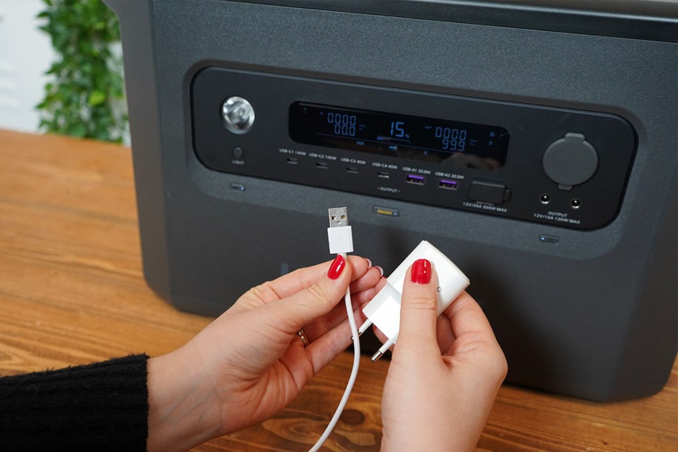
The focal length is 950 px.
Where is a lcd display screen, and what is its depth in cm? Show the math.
Pixel: (399, 136)
Edge pixels: (289, 120), (507, 148)
Size in pixels = √((507 - 289)² + (148 - 120)²) = 220 px
Physical size ≈ 14.6 cm
Distance from the camera = focal length × physical size / size in pixels = 950 × 14.6 / 220 = 63.0 cm
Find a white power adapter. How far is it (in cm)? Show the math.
Pixel: (393, 293)
Edge pixels: (358, 334), (450, 260)
Size in pixels = √((450 - 358)² + (334 - 260)²) = 118 px
Physical size ≈ 7.4 cm
Distance from the camera = focal length × physical size / size in pixels = 950 × 7.4 / 118 = 59.6 cm
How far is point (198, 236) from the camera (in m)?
0.69
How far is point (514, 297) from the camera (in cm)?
64.1
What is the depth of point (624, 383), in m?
0.66
